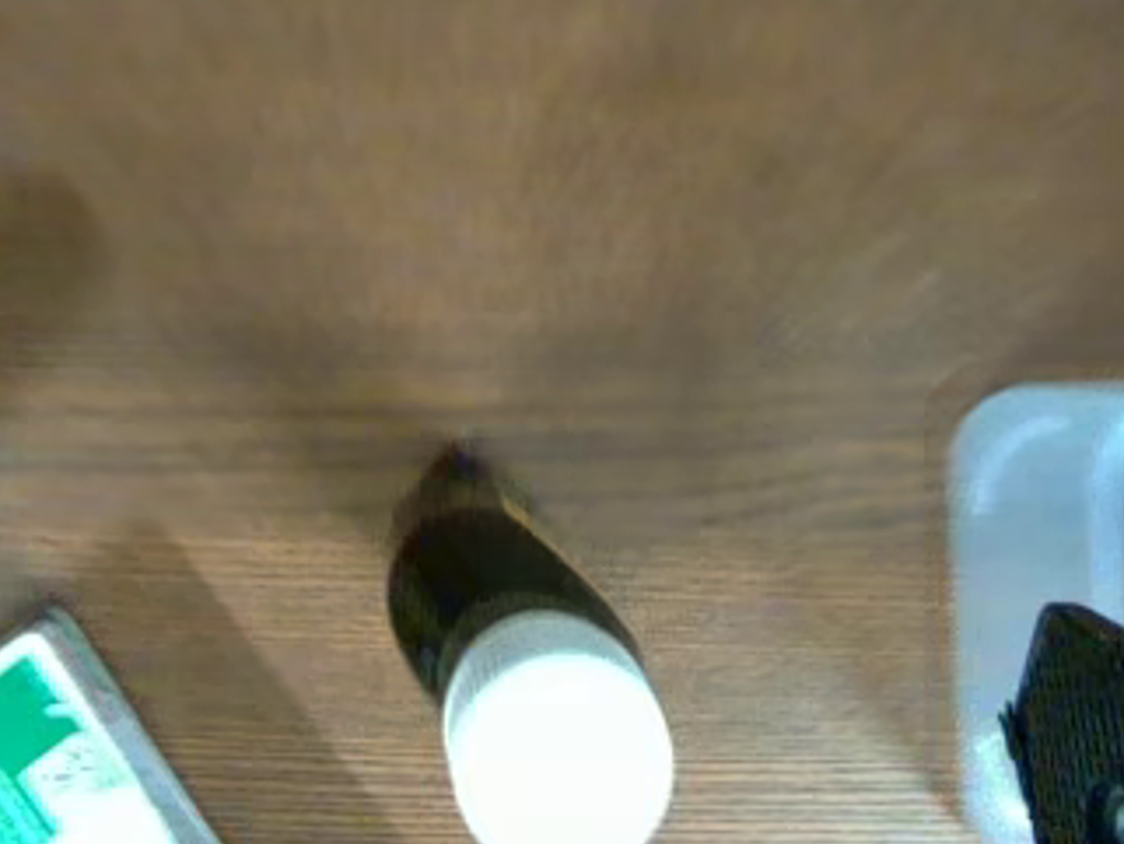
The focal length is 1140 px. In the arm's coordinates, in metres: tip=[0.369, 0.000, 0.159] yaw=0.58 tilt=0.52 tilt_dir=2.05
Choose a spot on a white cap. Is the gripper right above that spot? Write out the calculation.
White cap: pixel (558, 737)
Spot straight below the gripper: (433, 462)
Gap right in the image ≈ 0.015 m
Gap up in the image ≈ -0.024 m
Image right, in the arm's axes = (cos(yaw), sin(yaw)) = (cos(0.58), sin(0.58)) = (0.836, 0.548)
Image up, in the arm's axes = (-sin(yaw), cos(yaw)) = (-0.548, 0.836)
Move = gap right × image right + gap up × image up = 0.015 × (0.836, 0.548) + (-0.024) × (-0.548, 0.836) = (0.026, -0.012) m
Goal = tip + move = (0.369, 0.000) + (0.026, -0.012) = (0.395, -0.012) m
Distance to move = √(0.026² + (-0.012)²) = 0.029 m
Lined up (within 0.02 m)? 0.029 ≥ 0.02, so no
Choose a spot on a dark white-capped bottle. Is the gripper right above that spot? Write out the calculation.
Dark white-capped bottle: pixel (519, 649)
Spot straight below the gripper: (433, 462)
Gap right in the image ≈ 0.010 m
Gap up in the image ≈ -0.015 m
Image right, in the arm's axes = (cos(yaw), sin(yaw)) = (cos(0.58), sin(0.58)) = (0.836, 0.548)
Image up, in the arm's axes = (-sin(yaw), cos(yaw)) = (-0.548, 0.836)
Move = gap right × image right + gap up × image up = 0.010 × (0.836, 0.548) + (-0.015) × (-0.548, 0.836) = (0.017, -0.007) m
Goal = tip + move = (0.369, 0.000) + (0.017, -0.007) = (0.386, -0.007) m
Distance to move = √(0.017² + (-0.007)²) = 0.018 m
Lined up (within 0.02 m)? 0.018 < 0.02, so yes
